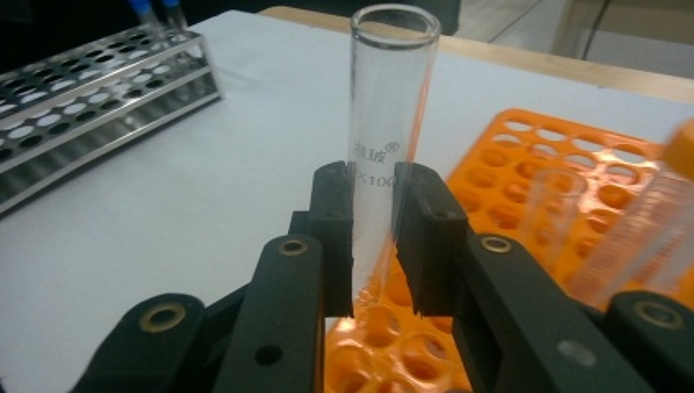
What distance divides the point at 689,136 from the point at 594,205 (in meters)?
0.099

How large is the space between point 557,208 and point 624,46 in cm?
158.0

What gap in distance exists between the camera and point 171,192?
30.4 centimetres

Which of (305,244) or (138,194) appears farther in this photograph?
(138,194)

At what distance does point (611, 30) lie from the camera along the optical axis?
4.069 ft

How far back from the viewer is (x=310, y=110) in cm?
37.8

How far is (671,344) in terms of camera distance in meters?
0.053

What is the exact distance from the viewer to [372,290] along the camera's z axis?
10.4 cm

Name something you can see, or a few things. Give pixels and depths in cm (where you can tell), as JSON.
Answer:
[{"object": "uncapped clear tube", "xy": [552, 216]}, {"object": "clear glass test tube", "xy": [392, 89]}, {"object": "metal rack", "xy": [89, 77], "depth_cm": 31.2}]

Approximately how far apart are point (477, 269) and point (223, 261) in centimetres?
21.2

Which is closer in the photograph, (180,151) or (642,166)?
(642,166)

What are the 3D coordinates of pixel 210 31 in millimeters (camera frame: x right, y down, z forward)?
(-220, -266, 572)

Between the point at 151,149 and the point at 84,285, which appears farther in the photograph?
the point at 151,149

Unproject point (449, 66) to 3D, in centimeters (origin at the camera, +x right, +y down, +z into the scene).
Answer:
(12.2, -15.4, 42.2)

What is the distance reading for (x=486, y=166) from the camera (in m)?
0.220

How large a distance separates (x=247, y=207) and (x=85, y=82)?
0.183m

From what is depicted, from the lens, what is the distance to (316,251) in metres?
0.071

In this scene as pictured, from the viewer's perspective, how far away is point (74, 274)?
250 millimetres
